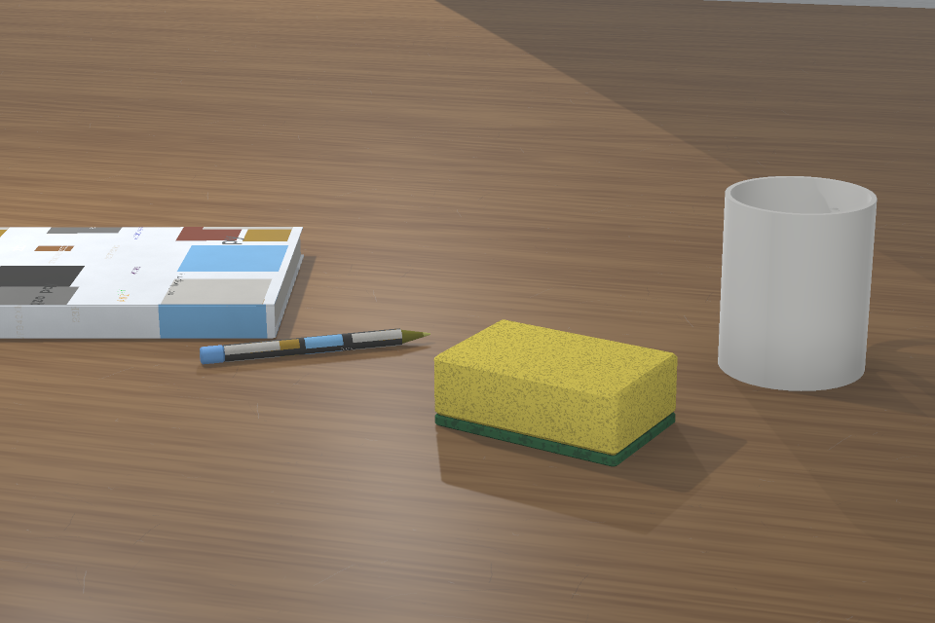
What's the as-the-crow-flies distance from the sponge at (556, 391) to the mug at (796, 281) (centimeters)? The straight-line distance between the sponge at (556, 391) and the mug at (796, 281) is 16.5 cm.
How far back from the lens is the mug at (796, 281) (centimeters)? The distance between the lens and the mug at (796, 281) is 97.1 cm.
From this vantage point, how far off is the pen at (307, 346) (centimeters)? Relative to the camera, the pen at (307, 346) sits at a depth of 104.7 cm.
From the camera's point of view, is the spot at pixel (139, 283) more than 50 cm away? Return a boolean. true
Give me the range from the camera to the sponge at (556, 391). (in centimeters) The sponge at (556, 391) appears at a camera distance of 89.8 cm.
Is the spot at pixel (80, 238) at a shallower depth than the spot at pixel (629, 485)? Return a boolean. false
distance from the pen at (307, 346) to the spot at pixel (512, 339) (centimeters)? The distance of the pen at (307, 346) from the spot at pixel (512, 339) is about 14.9 cm.
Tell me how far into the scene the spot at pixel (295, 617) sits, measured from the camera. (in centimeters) The depth of the spot at pixel (295, 617) is 74.8 cm.
